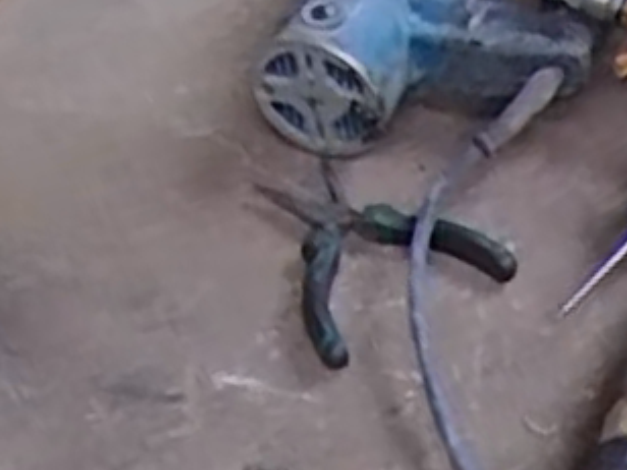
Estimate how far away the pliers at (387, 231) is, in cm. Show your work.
Edge pixels: (256, 184), (516, 273)
Real span across the view ~ 14.7 cm
Span in pixels = sqrt((516 - 256)**2 + (273 - 184)**2) = 275 px
Focal length ~ 1290 px
Depth = focal length * real span / span in pixels = 1290 * 14.7 / 275 = 69.0 cm
